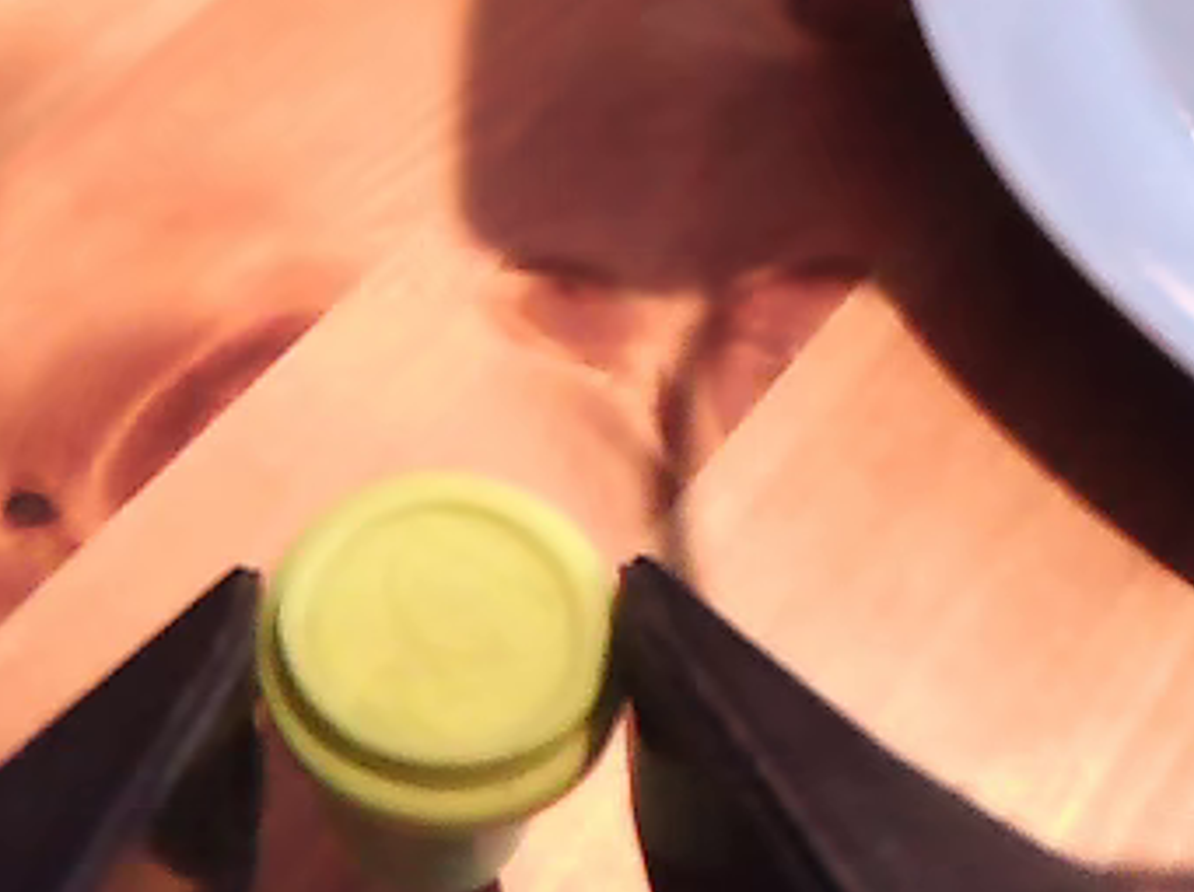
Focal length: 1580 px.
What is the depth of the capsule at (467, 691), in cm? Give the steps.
True size ~ 2.8 cm
Edge pixels: (295, 540), (573, 785)
Apparent size = sqrt((573 - 295)**2 + (785 - 540)**2) = 371 px
Distance from the camera = focal length * true size / apparent size = 1580 * 2.8 / 371 = 11.9 cm
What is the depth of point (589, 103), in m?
0.218
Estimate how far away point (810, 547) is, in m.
0.182
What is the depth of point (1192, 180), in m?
0.197
